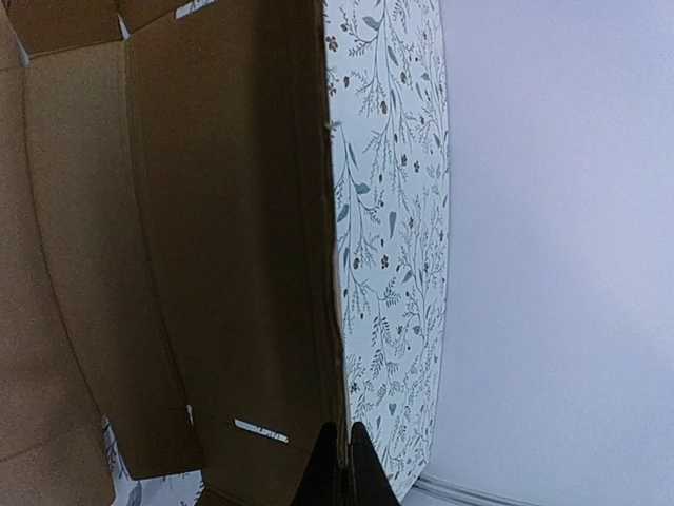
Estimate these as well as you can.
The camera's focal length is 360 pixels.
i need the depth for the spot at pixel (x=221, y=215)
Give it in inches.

4.8

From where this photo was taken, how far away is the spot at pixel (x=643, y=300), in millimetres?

414

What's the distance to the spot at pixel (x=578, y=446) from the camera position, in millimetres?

488

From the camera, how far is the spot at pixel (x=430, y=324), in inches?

21.6

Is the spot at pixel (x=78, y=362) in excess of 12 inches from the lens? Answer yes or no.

no

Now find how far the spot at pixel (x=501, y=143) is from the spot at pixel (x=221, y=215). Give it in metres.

0.519

